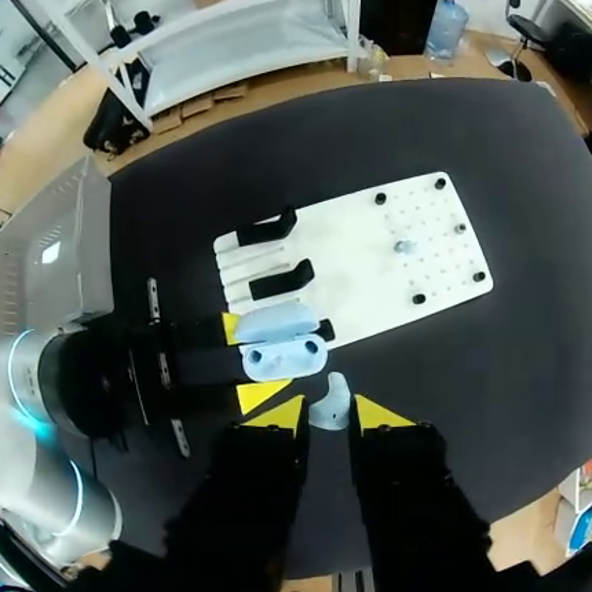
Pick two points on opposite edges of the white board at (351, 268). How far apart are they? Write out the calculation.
Physical span ≈ 15.7 cm
Edge pixels: (329, 200), (374, 334)
Apparent span = √((374 - 329)² + (334 - 200)²) = 141 px
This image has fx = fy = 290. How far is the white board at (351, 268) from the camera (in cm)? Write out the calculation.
Distance from the camera = focal length × physical span / apparent span = 290 × 15.7 / 141 = 32.3 cm
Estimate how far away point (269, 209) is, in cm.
32.4
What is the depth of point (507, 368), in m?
0.30
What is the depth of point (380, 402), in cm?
29.9
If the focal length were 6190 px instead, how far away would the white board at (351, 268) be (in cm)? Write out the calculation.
Distance from the camera = focal length × physical span / apparent span = 6190 × 15.7 / 141 = 689.2 cm
